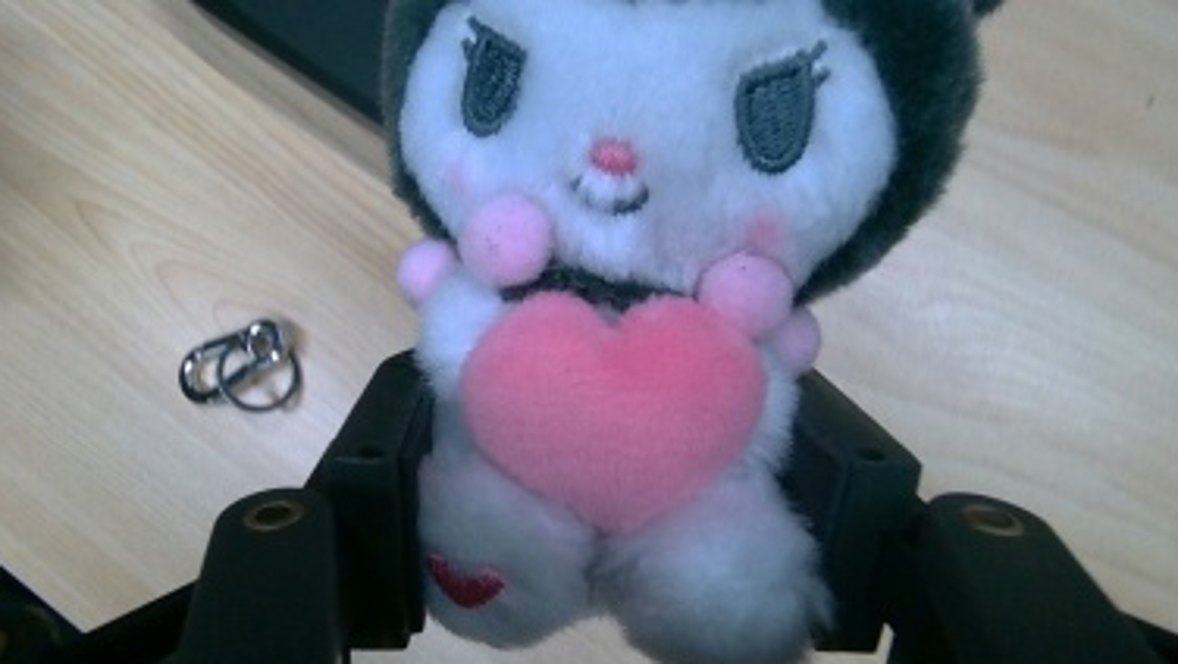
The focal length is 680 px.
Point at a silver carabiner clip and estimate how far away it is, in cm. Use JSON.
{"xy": [224, 368], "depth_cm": 26.5}
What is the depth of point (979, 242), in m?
0.238
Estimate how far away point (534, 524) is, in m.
0.079
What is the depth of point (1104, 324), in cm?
23.2
